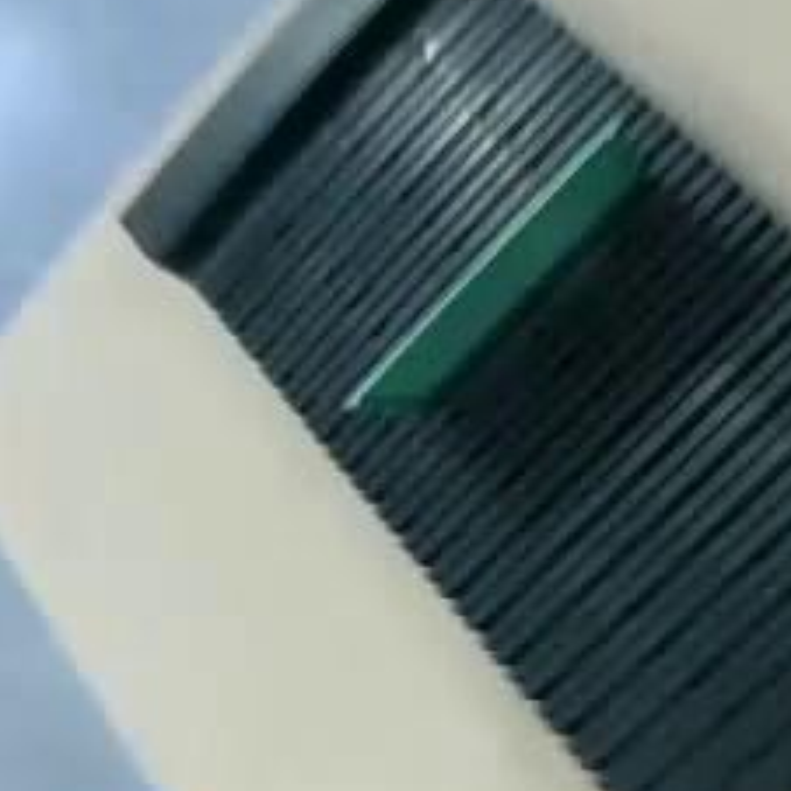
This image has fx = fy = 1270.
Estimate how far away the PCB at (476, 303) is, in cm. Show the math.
Actual size ≈ 12.7 cm
Edges: (374, 409), (631, 145)
Apparent size = √((631 - 374)² + (409 - 145)²) = 368 px
Depth = focal length × actual size / apparent size = 1270 × 12.7 / 368 = 43.8 cm
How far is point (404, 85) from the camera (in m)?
0.472
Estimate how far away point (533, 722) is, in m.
0.446
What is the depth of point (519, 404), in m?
0.440
